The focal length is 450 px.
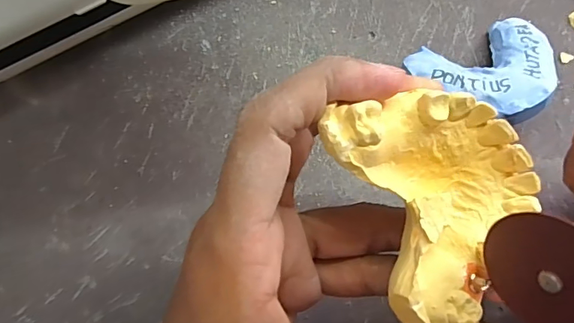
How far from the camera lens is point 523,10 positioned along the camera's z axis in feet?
0.794

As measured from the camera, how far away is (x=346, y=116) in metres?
0.123

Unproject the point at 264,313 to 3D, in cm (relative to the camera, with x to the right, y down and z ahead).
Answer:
(-0.6, 3.9, 12.2)

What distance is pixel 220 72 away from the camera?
0.231 meters

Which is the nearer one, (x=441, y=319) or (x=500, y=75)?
(x=441, y=319)

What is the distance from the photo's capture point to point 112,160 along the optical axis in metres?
0.222

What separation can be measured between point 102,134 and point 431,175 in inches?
6.36

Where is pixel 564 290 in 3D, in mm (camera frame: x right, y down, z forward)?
(65, 30, 110)

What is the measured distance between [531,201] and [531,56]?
107mm

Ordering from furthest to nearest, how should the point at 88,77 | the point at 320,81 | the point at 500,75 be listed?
1. the point at 88,77
2. the point at 500,75
3. the point at 320,81

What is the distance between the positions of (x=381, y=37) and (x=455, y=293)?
5.94 inches

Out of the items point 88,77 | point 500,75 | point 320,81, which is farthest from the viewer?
point 88,77

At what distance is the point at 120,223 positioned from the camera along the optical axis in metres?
0.217

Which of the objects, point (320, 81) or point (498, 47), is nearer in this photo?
point (320, 81)

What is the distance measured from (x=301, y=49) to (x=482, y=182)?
5.00 inches

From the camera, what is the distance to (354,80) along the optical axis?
12.0 centimetres

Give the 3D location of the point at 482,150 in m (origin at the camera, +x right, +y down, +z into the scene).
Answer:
(0.059, -0.004, 0.139)

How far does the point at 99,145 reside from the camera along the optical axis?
0.222m

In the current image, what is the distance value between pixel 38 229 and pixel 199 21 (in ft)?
0.429

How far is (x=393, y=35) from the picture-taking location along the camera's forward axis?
238mm

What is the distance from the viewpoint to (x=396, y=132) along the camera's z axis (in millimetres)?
130

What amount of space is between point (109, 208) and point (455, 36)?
0.199 meters

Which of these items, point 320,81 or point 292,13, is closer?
point 320,81
